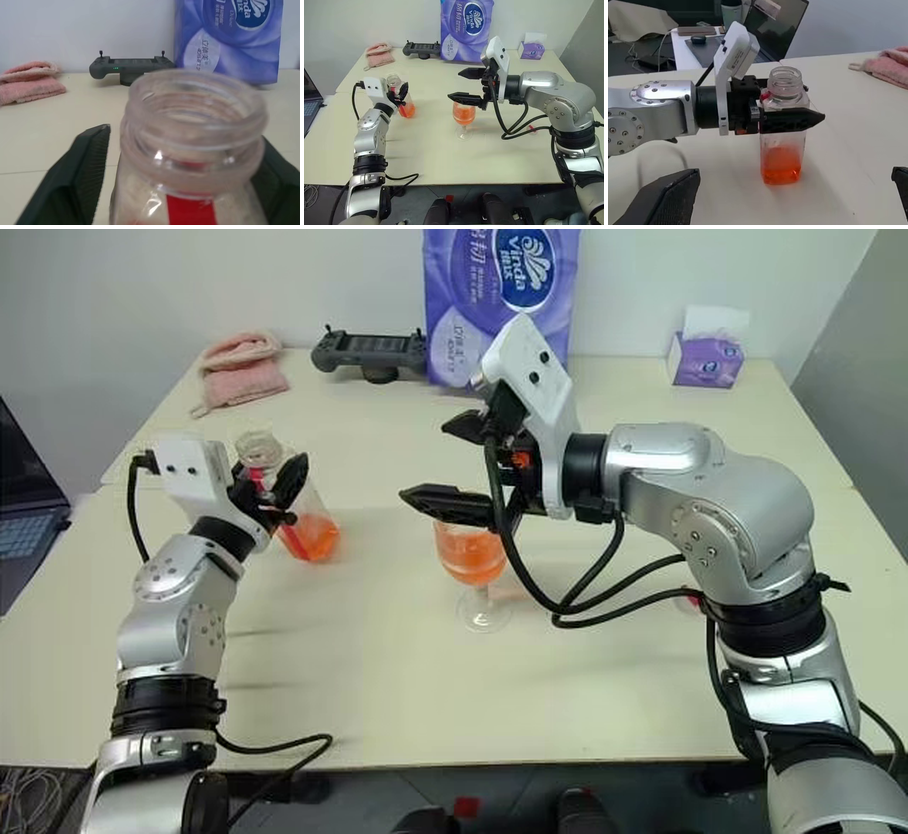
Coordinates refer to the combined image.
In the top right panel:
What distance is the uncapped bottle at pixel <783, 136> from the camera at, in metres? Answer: 0.333 metres
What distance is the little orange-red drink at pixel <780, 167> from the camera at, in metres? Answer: 0.370 metres
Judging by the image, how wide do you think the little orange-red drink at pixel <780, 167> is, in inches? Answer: 2.0 inches
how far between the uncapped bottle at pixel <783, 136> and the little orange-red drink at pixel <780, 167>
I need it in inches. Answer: 2.1 inches
